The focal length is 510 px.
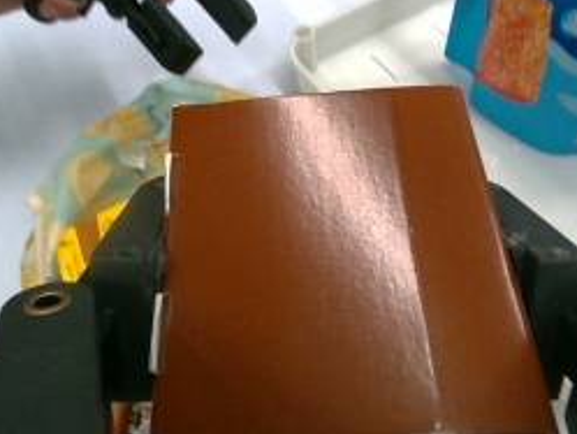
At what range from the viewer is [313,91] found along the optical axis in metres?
0.363

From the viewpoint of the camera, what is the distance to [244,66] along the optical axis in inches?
16.76

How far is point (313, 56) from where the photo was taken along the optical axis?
40.0 centimetres

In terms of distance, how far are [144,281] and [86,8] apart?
0.317m

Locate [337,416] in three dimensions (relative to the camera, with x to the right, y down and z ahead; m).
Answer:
(0.006, 0.027, 0.068)

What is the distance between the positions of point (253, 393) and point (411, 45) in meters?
0.397

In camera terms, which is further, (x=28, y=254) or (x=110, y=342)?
(x=28, y=254)

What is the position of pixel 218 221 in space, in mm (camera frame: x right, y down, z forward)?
(-11, 1, 81)

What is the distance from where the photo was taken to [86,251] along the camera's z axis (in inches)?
9.13

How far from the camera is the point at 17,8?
1.102 ft

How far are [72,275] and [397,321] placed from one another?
0.628 ft

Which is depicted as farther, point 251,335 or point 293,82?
point 293,82

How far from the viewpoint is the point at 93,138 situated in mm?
285

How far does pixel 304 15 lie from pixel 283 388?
1.420ft

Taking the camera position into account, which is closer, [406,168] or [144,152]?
[406,168]

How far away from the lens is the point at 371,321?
0.073 meters

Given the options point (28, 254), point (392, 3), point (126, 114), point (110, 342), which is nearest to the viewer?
point (110, 342)

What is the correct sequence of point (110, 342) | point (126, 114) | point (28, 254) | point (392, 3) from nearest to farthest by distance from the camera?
point (110, 342), point (28, 254), point (126, 114), point (392, 3)

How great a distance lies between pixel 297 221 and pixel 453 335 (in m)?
0.028

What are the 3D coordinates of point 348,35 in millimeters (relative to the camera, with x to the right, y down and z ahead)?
(50, -149, 409)

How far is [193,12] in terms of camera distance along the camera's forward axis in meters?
0.467

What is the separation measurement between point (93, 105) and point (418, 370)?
0.413m

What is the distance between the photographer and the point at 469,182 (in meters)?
0.083
